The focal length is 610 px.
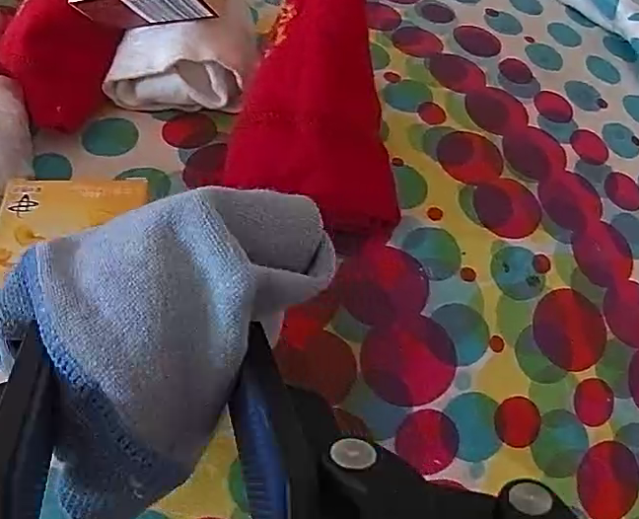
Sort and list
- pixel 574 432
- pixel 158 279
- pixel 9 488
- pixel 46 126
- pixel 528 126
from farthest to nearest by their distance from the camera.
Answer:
pixel 528 126 > pixel 46 126 > pixel 574 432 > pixel 158 279 > pixel 9 488

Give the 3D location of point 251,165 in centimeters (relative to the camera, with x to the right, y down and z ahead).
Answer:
(-2.3, -3.2, 20.2)

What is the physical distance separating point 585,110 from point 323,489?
278mm

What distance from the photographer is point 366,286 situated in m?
0.219

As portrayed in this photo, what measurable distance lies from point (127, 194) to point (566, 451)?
0.573ft

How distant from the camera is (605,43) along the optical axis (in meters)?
0.335

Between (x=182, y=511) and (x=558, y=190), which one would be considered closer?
(x=182, y=511)

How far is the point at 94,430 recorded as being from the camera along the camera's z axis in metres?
0.094

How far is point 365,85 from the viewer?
21.5cm

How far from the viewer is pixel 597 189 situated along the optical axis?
262 mm

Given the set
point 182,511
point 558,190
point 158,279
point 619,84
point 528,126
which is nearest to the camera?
point 158,279

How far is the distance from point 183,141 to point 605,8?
270 millimetres

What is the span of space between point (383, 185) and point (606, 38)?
23.3 cm

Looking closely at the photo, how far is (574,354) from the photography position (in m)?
0.213

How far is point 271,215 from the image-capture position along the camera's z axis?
12.0cm

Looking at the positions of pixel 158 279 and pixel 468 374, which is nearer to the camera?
pixel 158 279

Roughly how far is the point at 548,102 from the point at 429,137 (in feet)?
0.262

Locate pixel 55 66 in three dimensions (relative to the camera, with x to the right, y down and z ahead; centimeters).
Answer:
(-10.7, -8.0, 22.3)

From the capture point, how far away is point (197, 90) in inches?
9.34

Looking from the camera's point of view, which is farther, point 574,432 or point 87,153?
point 87,153

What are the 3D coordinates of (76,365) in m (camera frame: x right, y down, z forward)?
(-0.038, 0.018, 0.091)

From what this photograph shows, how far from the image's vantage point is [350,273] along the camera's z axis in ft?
0.727

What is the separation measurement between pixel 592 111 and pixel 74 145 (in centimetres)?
25.9
